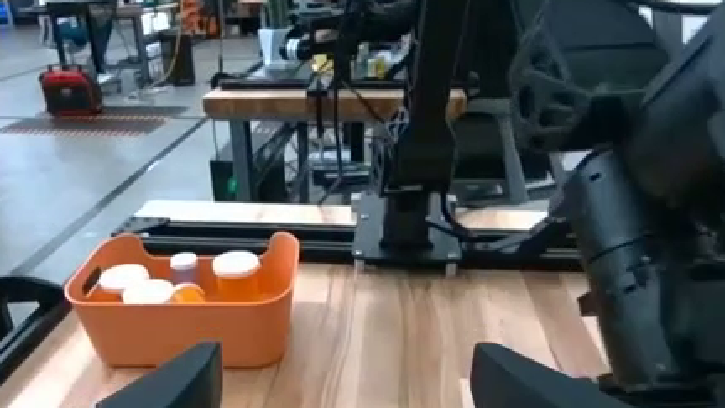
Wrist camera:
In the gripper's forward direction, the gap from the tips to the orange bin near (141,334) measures 326 mm.
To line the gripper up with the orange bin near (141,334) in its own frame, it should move 154 mm to the left and 153 mm down.
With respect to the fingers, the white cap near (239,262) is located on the left.
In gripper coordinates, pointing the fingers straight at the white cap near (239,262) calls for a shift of 78 mm to the left and 115 mm down.
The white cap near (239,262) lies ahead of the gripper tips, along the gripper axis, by 407 mm.
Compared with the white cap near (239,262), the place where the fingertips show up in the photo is lower.
